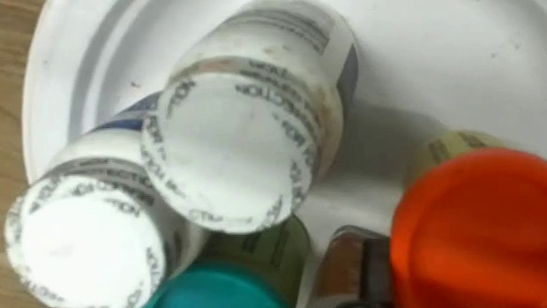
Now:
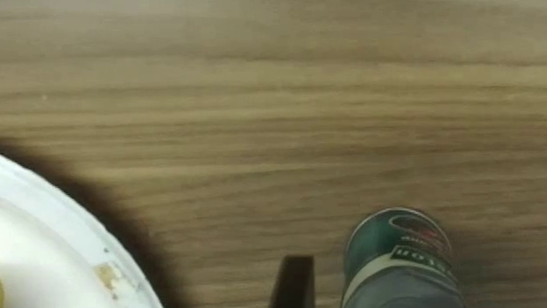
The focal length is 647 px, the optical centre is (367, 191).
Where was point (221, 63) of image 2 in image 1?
out of view
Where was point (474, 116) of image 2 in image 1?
out of view
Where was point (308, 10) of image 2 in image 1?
out of view
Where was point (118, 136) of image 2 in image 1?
out of view
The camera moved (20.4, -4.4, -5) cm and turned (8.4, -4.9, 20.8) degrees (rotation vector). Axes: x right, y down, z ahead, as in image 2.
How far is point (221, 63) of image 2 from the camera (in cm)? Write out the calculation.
Match in image 1: out of view, so can't triangulate
Estimated depth ≈ 24.6 cm
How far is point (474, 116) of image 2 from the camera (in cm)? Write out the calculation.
Match in image 1: out of view, so can't triangulate
Estimated depth ≈ 25.2 cm
